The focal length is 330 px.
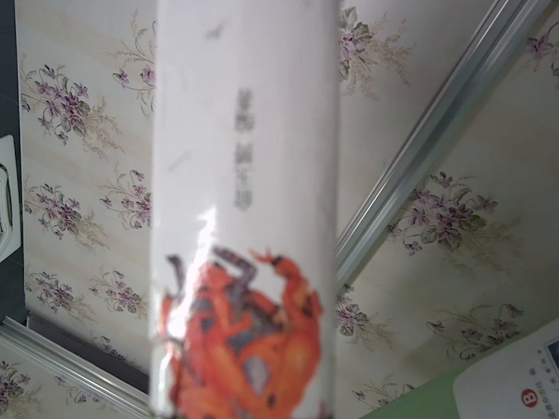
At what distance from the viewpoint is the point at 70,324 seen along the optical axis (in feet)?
2.445

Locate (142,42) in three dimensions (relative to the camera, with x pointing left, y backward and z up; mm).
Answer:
(186, -422, 210)

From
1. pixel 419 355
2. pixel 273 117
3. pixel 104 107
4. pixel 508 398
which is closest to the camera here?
pixel 273 117

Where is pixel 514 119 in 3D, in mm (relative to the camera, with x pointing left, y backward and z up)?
(-250, -400, 91)

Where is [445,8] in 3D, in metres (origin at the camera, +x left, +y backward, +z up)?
(-0.162, -0.361, 0.188)

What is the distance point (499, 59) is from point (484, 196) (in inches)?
6.49

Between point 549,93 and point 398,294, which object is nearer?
point 549,93

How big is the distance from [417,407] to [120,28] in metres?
0.546

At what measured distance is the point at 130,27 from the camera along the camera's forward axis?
416 millimetres

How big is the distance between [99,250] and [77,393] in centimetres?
33.5

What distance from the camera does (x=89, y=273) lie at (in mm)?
652

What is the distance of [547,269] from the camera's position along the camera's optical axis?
46.1cm

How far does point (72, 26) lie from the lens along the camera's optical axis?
0.427 m

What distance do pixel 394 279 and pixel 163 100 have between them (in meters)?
0.508

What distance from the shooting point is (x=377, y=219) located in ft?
1.335

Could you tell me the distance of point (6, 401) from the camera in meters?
0.605

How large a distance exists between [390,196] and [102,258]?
1.800 ft

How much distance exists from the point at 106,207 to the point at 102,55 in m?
0.247

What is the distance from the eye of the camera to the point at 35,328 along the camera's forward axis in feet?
2.512

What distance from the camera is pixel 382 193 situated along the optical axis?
39.2 cm

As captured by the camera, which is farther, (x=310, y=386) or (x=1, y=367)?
(x=1, y=367)

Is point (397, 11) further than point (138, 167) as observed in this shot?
No

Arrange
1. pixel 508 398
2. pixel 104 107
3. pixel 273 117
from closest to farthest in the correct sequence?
pixel 273 117 < pixel 508 398 < pixel 104 107
